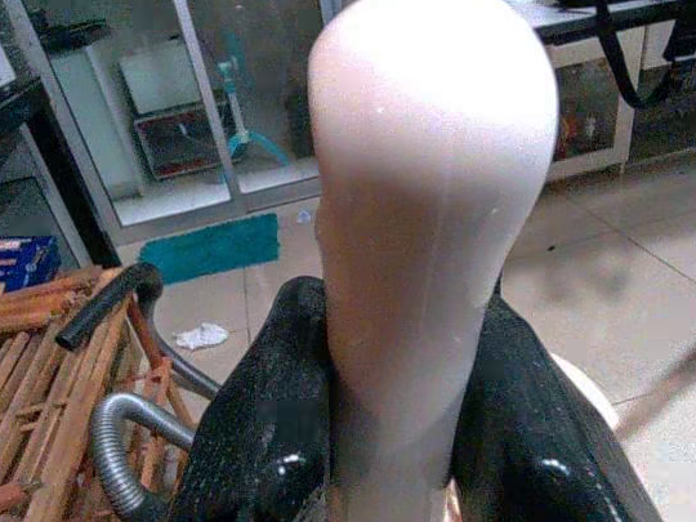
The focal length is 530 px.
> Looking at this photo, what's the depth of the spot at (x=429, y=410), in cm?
6.5cm.
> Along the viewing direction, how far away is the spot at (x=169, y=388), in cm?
97.4cm.
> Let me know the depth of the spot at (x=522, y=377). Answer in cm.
6.2cm.
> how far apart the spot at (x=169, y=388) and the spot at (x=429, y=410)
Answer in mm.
997mm.
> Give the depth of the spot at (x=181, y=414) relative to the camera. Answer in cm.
100.3cm.
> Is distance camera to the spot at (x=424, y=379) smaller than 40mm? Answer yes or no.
No.
